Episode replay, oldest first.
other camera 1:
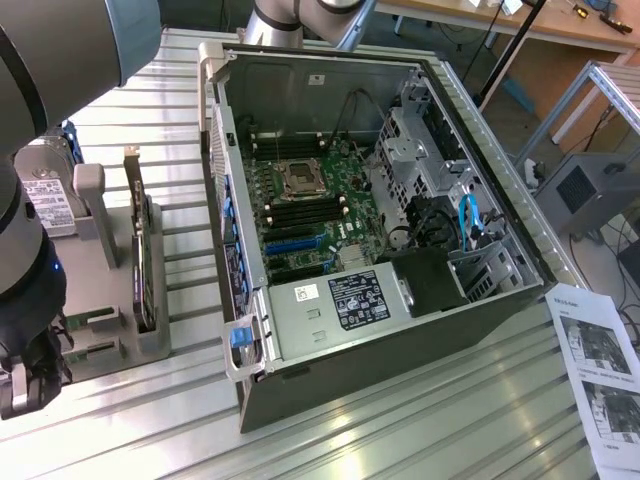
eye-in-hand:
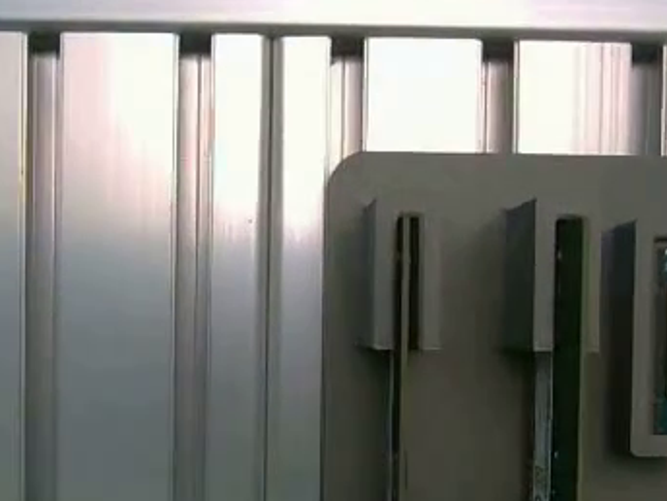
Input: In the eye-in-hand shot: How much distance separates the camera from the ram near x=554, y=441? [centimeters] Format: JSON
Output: {"estimate_cm": 17.7}
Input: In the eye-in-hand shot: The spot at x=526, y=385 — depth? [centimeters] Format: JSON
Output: {"estimate_cm": 19.6}
